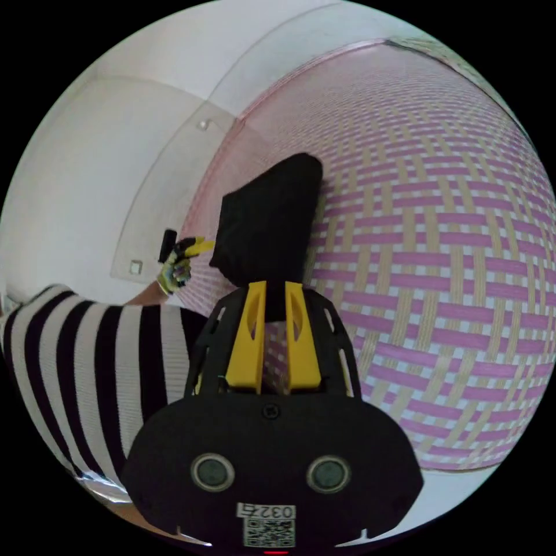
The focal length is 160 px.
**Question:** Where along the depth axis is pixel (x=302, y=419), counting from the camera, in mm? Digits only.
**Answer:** 41

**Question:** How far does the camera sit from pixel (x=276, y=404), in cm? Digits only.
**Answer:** 4.6

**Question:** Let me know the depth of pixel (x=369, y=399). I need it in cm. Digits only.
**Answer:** 15.4

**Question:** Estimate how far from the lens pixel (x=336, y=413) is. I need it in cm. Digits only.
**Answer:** 4.2

